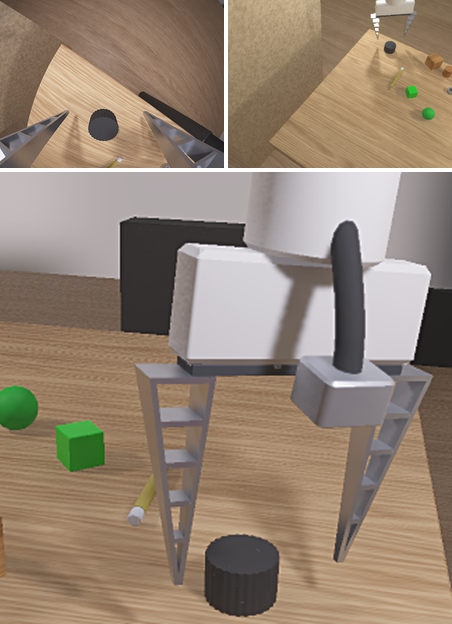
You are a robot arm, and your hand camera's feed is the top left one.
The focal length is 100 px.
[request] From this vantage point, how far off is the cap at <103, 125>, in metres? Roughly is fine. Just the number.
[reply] 0.13
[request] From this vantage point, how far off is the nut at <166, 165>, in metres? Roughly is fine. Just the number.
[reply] 0.20
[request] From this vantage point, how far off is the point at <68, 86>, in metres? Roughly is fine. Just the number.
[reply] 0.15
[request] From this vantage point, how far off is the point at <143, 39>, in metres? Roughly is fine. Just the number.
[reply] 0.88
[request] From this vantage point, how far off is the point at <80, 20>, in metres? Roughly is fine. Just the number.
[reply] 0.80
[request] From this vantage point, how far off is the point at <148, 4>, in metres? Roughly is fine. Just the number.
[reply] 0.82
